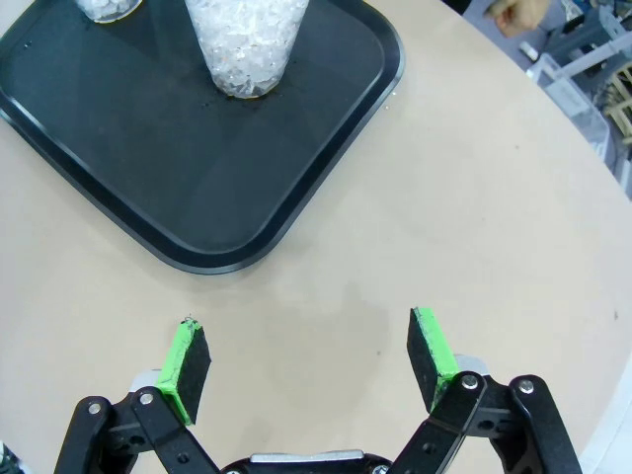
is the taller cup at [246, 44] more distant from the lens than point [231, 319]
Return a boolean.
false
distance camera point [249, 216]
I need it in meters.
Its depth is about 0.252 meters.
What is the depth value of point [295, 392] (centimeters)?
25.1 centimeters or so.
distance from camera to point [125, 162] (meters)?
That's 0.239 meters.
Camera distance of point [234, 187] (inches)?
Approximately 9.9 inches.
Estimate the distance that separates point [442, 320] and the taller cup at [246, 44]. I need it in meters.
Close to 0.245 meters.
